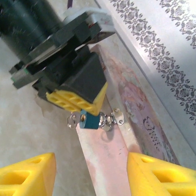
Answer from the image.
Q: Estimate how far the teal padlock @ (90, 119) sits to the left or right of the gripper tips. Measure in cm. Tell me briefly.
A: About 0.1 centimetres left.
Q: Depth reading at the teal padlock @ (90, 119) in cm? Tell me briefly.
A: Depth: 18.8 centimetres.
